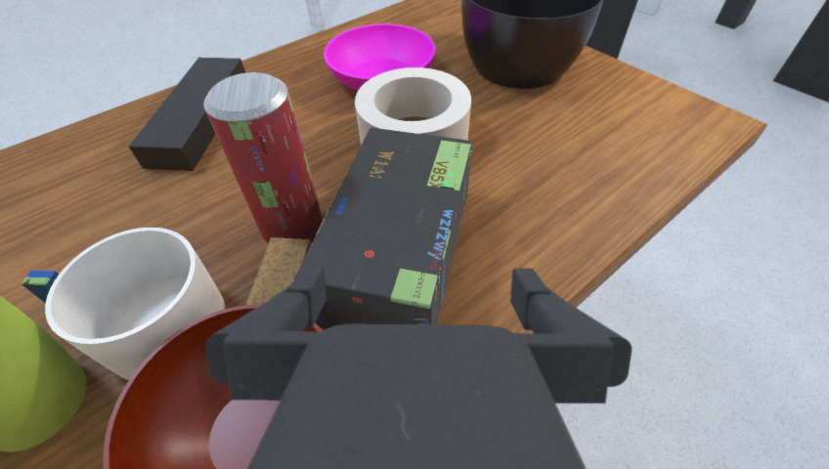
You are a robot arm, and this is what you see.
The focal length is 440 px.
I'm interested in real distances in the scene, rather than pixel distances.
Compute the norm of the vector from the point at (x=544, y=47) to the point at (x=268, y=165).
32 centimetres
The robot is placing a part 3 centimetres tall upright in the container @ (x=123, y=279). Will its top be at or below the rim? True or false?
true
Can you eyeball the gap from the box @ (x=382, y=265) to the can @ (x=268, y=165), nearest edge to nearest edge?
3 centimetres
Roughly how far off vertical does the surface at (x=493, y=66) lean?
20 degrees
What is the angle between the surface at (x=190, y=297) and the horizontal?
90 degrees
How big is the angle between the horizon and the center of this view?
50 degrees
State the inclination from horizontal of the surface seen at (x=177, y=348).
78 degrees
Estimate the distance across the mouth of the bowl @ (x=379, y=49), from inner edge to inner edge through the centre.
12 centimetres
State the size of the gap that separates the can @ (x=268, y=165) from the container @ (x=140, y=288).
5 centimetres
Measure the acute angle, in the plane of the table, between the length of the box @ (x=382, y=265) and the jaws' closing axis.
77 degrees
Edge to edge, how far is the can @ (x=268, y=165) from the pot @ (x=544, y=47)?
25 centimetres
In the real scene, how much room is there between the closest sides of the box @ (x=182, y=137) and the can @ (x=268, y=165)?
11 centimetres
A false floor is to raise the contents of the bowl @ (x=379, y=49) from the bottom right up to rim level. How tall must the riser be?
3 centimetres
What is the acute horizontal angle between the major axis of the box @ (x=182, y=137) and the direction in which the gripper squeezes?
86 degrees
